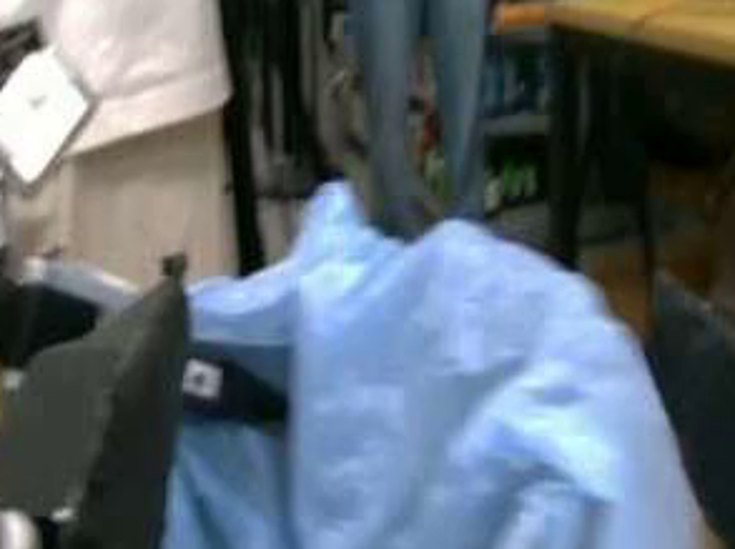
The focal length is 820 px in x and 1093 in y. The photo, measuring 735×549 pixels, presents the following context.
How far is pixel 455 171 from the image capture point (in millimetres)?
2458

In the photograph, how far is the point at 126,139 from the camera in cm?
73.6

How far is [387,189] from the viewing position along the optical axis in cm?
247.1

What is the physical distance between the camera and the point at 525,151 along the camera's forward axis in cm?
277.8

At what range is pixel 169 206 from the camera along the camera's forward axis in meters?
0.77

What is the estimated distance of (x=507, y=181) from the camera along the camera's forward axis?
2793 mm

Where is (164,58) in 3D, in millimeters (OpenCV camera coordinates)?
(-182, -145, 730)

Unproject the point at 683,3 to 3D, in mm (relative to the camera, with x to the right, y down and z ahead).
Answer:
(618, -397, 1629)

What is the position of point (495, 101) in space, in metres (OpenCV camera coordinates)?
(0.418, -0.425, 2.706)

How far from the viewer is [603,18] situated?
1.60m

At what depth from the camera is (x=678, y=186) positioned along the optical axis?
2.11m

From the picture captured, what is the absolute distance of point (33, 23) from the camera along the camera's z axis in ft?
2.32
